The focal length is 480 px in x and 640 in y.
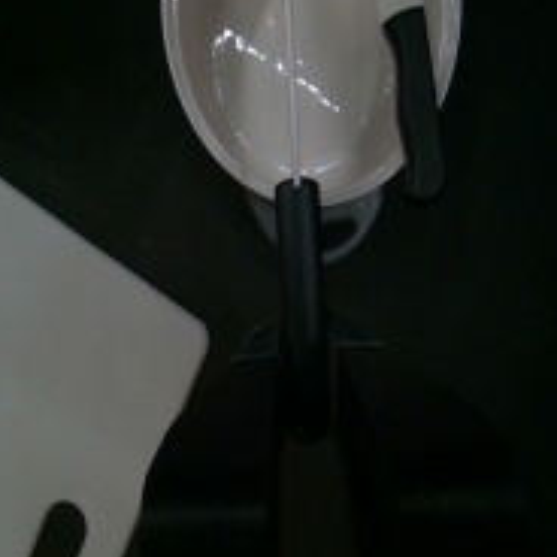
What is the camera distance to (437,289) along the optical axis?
240mm

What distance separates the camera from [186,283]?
0.780ft

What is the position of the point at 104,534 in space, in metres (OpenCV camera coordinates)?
(-0.092, 0.101, 0.247)

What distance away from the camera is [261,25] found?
21.9cm

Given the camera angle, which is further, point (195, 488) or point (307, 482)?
point (307, 482)

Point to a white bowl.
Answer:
(225,62)

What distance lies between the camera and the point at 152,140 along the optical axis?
0.761 feet

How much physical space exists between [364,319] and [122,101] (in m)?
0.14

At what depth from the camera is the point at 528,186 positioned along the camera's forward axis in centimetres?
23.6

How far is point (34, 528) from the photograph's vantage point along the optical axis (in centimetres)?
24.6

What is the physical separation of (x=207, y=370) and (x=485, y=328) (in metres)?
0.14

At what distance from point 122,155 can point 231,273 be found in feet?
0.23

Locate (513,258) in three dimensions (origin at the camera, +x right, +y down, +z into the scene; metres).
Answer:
(0.118, -0.007, 0.239)

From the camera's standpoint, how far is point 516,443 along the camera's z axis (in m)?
0.25

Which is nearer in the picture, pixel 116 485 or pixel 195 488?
pixel 195 488

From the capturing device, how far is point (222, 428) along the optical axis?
0.280 feet

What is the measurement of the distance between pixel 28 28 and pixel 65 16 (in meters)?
0.02
